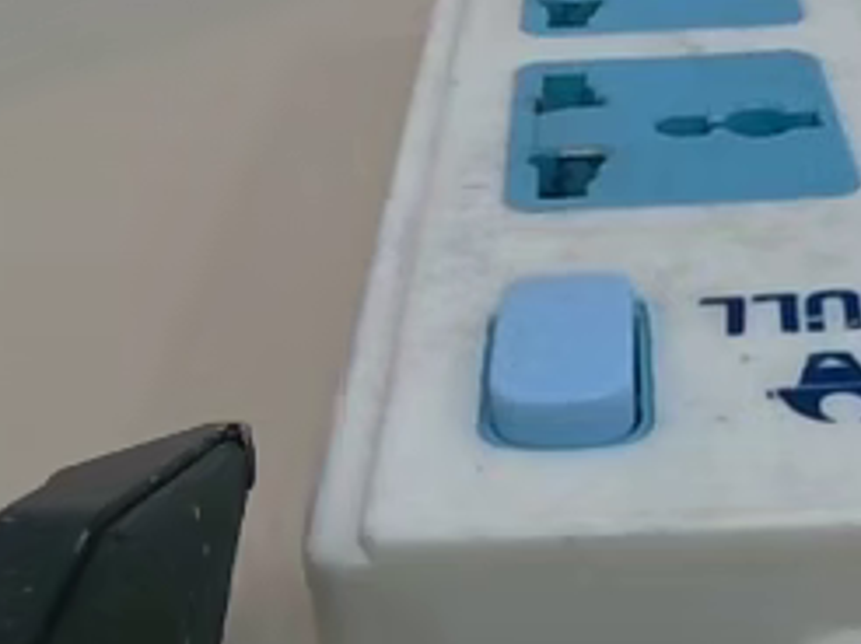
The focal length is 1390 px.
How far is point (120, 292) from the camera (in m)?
0.18
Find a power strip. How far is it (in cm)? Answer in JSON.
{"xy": [719, 453], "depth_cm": 10.2}
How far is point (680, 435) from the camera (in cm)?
10.4
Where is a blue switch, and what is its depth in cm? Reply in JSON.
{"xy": [561, 376], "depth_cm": 9.7}
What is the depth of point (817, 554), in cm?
9.7
